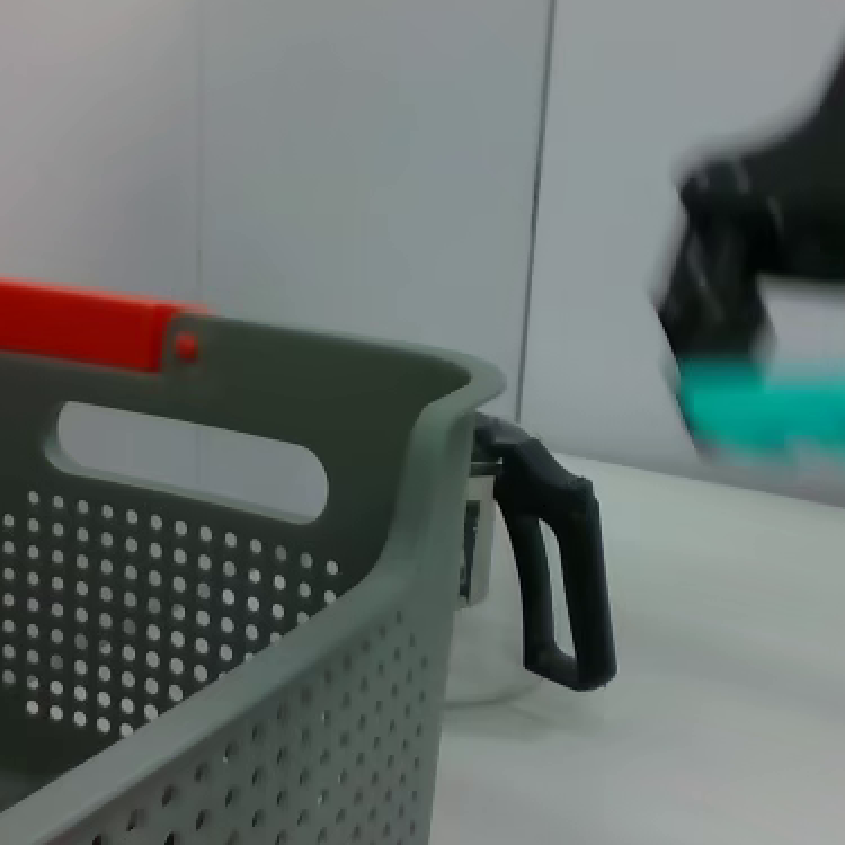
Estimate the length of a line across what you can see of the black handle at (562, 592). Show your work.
Real size ≈ 10.9 cm
Edge pixels: (530, 437), (583, 688)
Size in pixels = √((583 − 530)² + (688 − 437)²) = 257 px
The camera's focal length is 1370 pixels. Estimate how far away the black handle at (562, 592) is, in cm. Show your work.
Depth = focal length × real size / size in pixels = 1370 × 10.9 / 257 = 58.1 cm
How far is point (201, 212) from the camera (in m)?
0.658
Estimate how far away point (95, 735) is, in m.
0.492
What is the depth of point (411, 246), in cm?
83.6
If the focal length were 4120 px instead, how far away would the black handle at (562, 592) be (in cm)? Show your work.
Depth = focal length × real size / size in pixels = 4120 × 10.9 / 257 = 174.7 cm
